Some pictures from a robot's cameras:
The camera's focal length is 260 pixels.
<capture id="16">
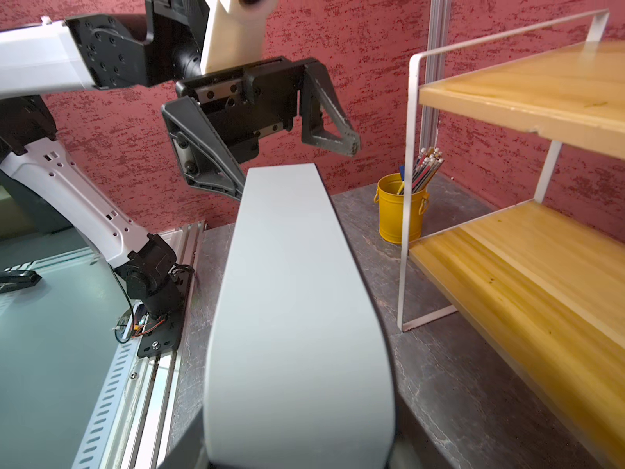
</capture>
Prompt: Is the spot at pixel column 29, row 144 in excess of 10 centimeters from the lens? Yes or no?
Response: Yes.

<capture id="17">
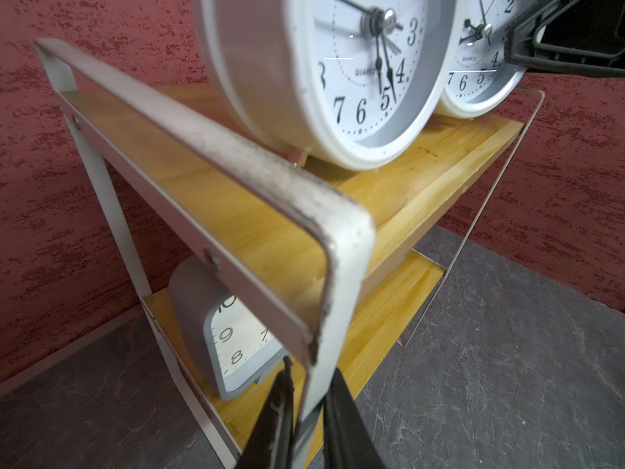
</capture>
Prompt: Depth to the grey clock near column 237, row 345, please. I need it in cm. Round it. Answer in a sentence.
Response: The camera is 17 centimeters from the grey clock near column 237, row 345.

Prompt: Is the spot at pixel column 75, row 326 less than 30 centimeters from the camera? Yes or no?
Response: No.

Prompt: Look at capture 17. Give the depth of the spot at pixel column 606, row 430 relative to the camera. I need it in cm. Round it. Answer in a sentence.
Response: It's 38 centimeters away.

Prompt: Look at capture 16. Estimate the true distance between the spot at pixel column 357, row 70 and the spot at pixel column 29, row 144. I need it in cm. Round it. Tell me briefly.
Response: Best guess: 67 centimeters.

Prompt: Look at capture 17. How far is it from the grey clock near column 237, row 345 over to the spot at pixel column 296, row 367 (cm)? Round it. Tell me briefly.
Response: 7 centimeters or so.

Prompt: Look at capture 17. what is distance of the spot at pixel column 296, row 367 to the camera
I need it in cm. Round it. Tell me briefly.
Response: Depth: 22 centimeters.

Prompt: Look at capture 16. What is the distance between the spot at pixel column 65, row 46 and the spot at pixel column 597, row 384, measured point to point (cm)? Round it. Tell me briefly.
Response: ~53 centimeters

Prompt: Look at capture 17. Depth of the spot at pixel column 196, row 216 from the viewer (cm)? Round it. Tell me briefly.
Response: 8 centimeters.

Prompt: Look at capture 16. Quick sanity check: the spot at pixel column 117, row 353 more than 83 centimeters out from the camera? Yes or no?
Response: No.

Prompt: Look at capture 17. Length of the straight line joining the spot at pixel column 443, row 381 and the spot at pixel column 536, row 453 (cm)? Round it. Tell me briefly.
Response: Around 12 centimeters, point to point.

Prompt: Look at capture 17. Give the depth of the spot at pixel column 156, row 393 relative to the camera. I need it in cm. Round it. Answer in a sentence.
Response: It's 34 centimeters away.

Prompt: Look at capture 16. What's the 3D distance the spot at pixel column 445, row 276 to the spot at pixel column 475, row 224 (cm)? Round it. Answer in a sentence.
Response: It's about 10 centimeters.

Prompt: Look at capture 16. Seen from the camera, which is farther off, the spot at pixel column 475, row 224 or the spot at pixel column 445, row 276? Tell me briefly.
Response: The spot at pixel column 475, row 224, by depth.

